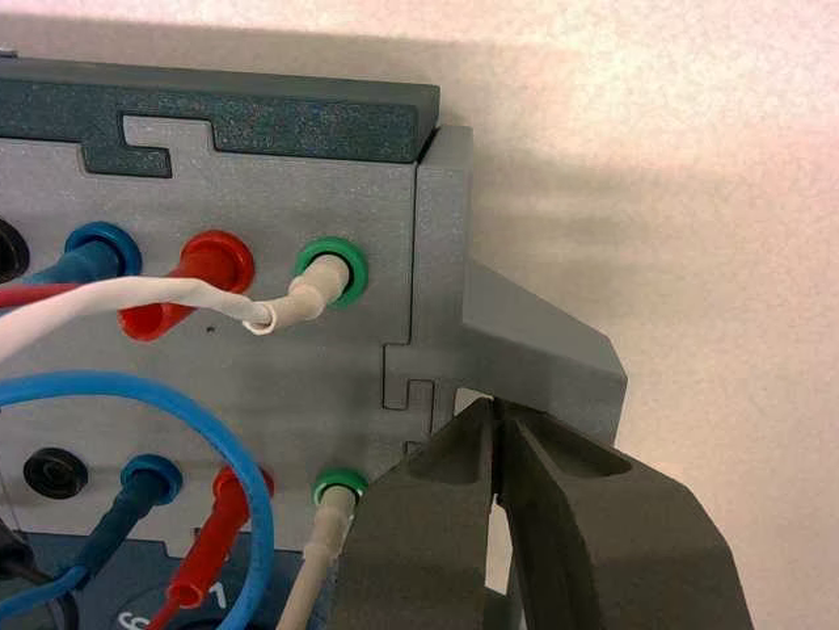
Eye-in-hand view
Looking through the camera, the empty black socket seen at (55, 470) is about 6 in away.
